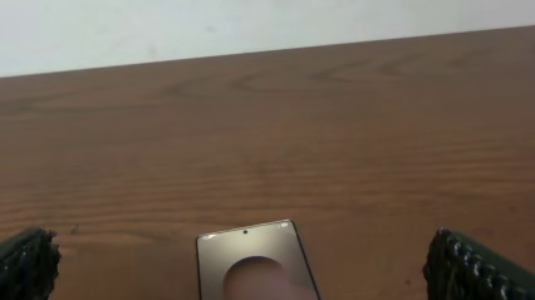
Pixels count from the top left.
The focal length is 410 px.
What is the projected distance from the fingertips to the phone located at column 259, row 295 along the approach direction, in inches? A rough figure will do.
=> 4 in
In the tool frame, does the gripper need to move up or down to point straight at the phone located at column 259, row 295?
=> down
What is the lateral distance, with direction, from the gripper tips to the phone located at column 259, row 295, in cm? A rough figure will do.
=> right: 1 cm
